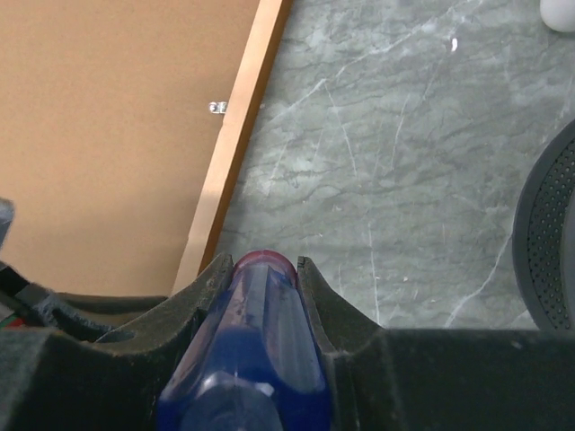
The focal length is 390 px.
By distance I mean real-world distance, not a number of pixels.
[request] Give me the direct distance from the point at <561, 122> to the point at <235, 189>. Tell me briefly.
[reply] Roughly 21.0 cm in a straight line.
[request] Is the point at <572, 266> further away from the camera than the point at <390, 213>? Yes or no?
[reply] no
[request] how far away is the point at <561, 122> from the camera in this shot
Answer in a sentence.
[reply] That's 23.4 cm.
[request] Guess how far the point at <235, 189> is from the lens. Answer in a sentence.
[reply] It's about 27.9 cm away.
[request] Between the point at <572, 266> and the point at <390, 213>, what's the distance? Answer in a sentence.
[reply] It's about 10.5 cm.
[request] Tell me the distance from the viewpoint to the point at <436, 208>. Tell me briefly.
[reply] Around 25.2 cm.
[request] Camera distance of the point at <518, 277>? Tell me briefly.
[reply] Somewhere near 24.1 cm.
